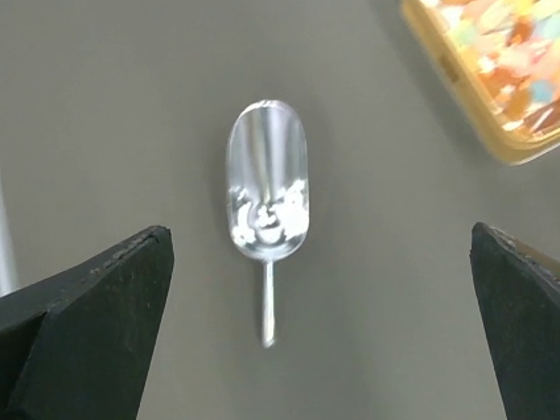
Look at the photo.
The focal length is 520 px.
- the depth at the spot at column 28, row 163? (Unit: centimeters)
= 48.1
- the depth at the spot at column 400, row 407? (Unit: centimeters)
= 37.9
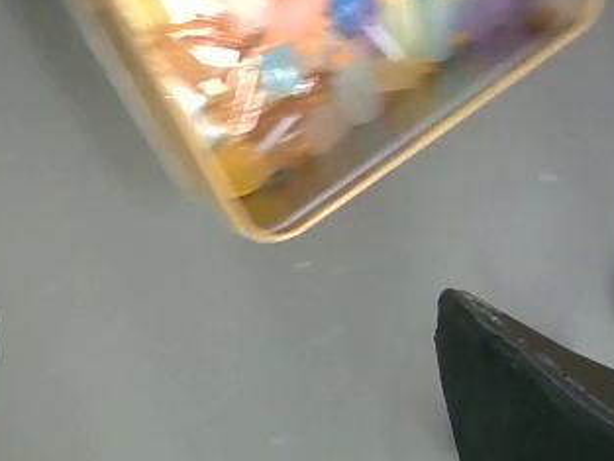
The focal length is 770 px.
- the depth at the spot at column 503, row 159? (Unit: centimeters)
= 40.3
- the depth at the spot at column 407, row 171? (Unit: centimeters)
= 37.5
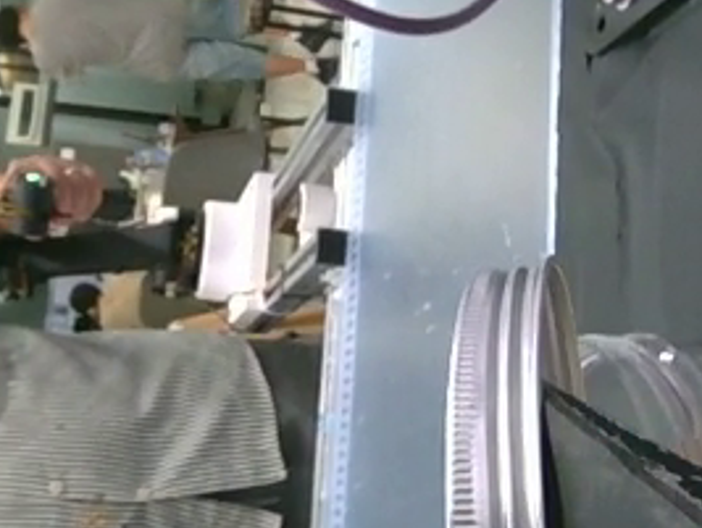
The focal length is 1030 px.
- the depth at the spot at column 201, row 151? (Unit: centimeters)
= 410.0
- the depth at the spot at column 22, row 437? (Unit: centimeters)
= 98.0
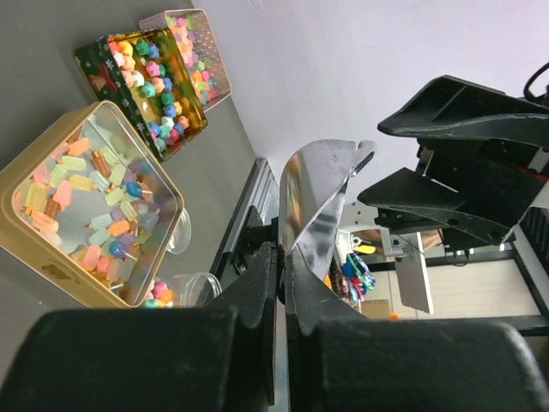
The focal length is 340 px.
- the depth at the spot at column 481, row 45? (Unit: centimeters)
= 73.5
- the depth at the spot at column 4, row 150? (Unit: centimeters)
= 32.5
